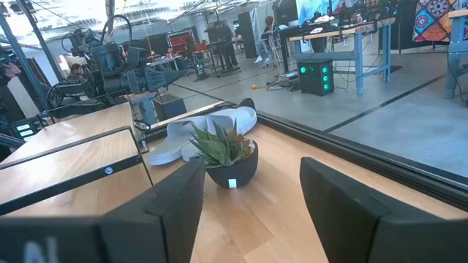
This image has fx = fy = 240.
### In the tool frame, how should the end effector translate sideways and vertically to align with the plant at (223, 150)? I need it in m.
Left by 0.030 meters, down by 0.104 meters

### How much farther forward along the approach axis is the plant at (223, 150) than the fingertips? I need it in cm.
24.6 centimeters

